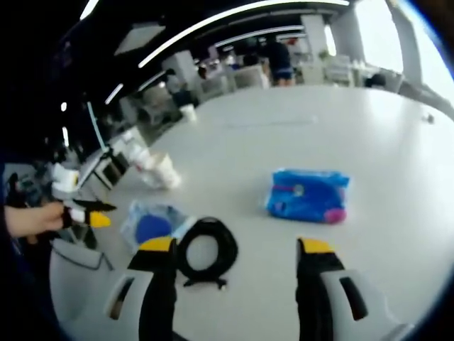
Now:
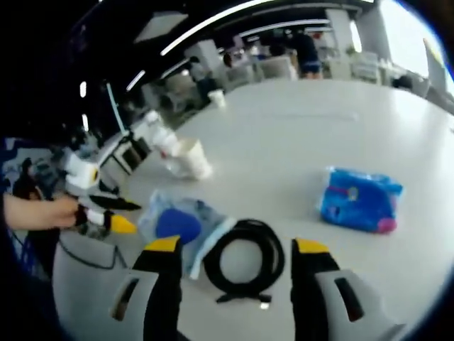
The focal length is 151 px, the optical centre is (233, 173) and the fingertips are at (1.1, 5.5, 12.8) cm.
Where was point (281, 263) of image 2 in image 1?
[234, 252]
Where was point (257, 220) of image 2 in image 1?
[213, 218]
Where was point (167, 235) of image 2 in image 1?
[154, 236]
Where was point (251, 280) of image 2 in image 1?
[209, 267]
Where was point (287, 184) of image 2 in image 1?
[241, 187]
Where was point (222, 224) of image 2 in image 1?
[185, 223]
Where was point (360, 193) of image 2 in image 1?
[306, 189]
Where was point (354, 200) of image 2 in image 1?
[300, 195]
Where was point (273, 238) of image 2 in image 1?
[227, 232]
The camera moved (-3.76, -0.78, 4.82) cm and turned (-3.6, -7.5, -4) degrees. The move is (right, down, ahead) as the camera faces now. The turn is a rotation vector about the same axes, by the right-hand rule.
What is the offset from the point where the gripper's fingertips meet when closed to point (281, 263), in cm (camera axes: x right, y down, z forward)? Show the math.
Same point in image 1: (234, 252)
Lens distortion: too large to triangulate
Estimated depth ≈ 15.1 cm
Right of the camera ≈ 5.6 cm
Down from the camera ≈ 10.7 cm
From the fingertips = (right, down, depth) − fingertips = (5.6, 10.7, 15.1) − (1.1, 5.5, 12.8) = (4.5, 5.2, 2.3) cm
Is that point where the fingertips would close? no
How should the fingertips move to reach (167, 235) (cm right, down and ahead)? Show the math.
Same point in image 1: (154, 236)
Lens distortion: too large to triangulate
Estimated depth ≈ 22.5 cm
Right of the camera ≈ -11.3 cm
Down from the camera ≈ 10.5 cm
From the fingertips = (right, down, depth) − fingertips = (-11.3, 10.5, 22.5) − (1.1, 5.5, 12.8) = (-12.4, 5.0, 9.7) cm
Is that point where the fingertips would close? no
